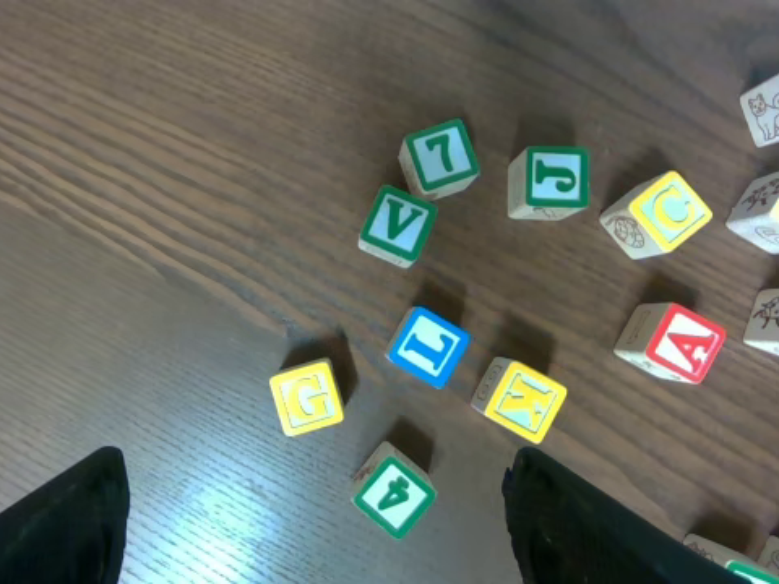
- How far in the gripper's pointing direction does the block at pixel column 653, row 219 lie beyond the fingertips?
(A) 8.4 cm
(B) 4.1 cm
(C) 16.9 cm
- C
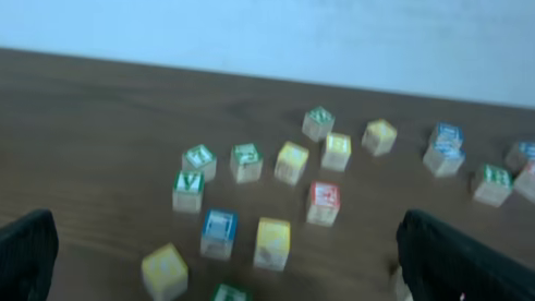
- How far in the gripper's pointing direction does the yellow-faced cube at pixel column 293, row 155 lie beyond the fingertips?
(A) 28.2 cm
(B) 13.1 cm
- A
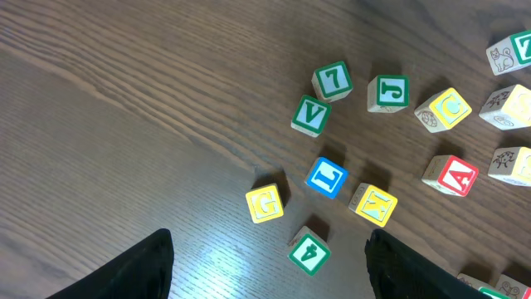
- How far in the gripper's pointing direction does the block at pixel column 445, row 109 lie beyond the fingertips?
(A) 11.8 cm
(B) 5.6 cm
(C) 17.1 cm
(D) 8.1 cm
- C
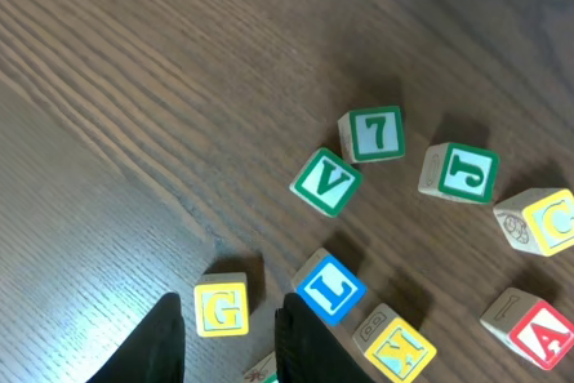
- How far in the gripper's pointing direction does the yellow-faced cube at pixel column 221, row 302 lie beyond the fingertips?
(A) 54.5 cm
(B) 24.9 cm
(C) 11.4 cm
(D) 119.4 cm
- C
